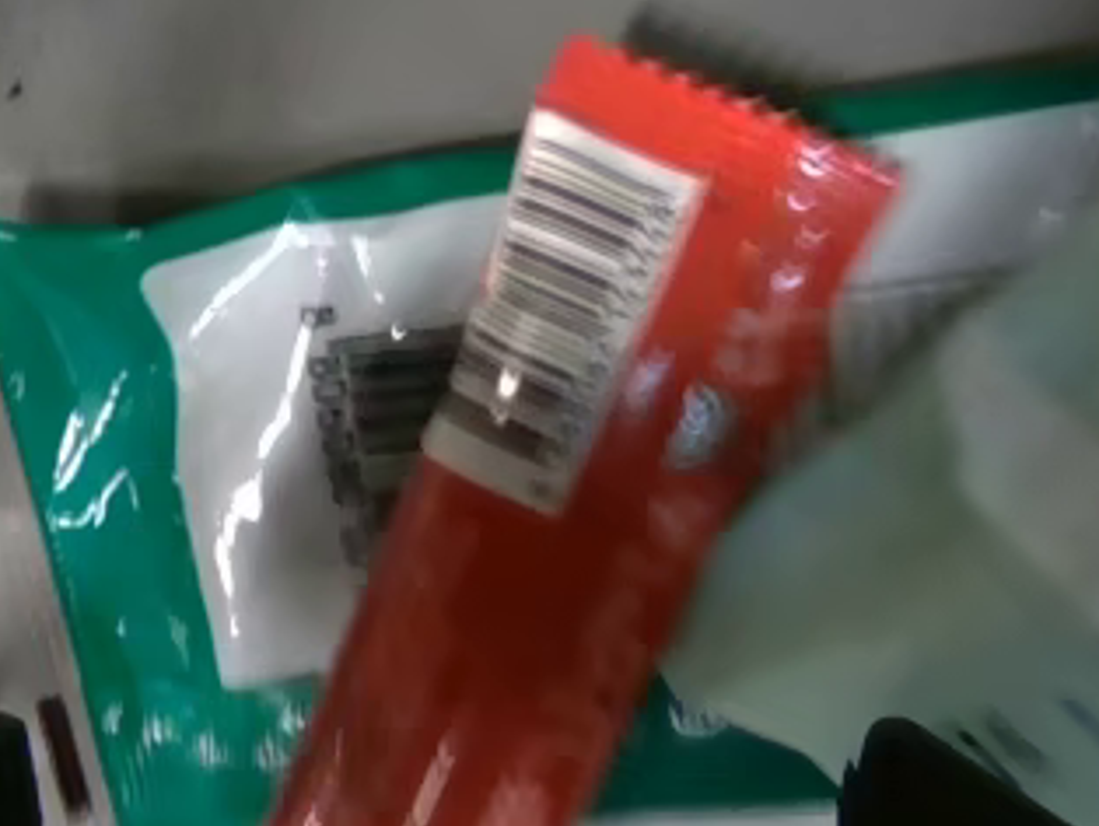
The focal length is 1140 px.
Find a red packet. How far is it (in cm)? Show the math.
Location: (691, 208)
Endpoints: (398, 522), (673, 625)
Span in pixels = √((673 - 398)² + (625 - 522)²) = 294 px
Physical span ≈ 2.9 cm
Distance = focal length × physical span / span in pixels = 1140 × 2.9 / 294 = 11.2 cm
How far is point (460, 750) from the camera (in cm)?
11.6
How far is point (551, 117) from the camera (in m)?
0.10
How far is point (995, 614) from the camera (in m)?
0.10
